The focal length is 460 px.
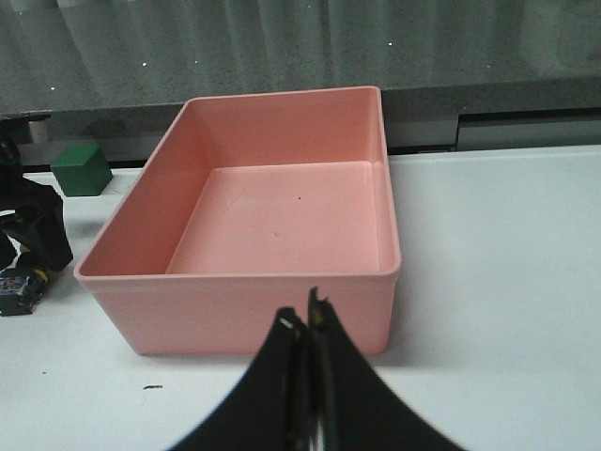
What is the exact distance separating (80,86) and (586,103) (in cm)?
67.5

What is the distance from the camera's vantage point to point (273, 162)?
0.621 meters

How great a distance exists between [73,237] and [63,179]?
99 millimetres

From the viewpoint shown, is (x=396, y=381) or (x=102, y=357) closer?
(x=396, y=381)

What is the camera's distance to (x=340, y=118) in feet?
1.893

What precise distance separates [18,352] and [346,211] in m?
0.351

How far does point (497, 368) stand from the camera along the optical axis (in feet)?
1.173

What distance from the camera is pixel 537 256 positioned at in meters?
0.448

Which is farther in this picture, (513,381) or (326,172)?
(326,172)

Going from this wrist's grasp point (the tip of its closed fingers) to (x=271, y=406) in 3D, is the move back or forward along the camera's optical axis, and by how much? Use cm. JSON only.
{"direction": "back", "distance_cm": 4.4}

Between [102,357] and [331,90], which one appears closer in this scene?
[102,357]

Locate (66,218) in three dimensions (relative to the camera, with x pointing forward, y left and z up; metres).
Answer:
(0.585, 0.291, -0.005)

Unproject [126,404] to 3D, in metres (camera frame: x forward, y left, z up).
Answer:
(0.368, 0.135, -0.150)

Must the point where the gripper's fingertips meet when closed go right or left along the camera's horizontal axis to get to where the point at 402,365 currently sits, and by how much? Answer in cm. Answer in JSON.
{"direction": "right", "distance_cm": 8.0}

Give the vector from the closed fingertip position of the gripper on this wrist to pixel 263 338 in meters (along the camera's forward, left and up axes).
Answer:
(0.255, 0.030, -0.068)

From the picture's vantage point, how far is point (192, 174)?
1.860ft

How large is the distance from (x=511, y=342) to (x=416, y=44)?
0.465 m

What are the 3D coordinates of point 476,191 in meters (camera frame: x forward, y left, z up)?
(0.538, -0.207, 0.027)

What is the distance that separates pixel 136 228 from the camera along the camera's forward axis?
1.409ft

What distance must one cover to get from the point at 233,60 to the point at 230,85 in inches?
3.81

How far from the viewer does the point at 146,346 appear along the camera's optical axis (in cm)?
39.3

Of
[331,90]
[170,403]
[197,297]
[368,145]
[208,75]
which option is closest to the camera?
[197,297]

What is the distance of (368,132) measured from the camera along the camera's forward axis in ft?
1.915

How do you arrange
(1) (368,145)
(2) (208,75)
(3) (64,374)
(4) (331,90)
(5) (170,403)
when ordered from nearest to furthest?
(5) (170,403) → (3) (64,374) → (4) (331,90) → (1) (368,145) → (2) (208,75)

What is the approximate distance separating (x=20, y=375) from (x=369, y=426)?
1.416ft

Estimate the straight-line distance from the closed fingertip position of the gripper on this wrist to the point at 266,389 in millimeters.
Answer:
40

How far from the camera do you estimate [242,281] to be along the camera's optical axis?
0.326 meters
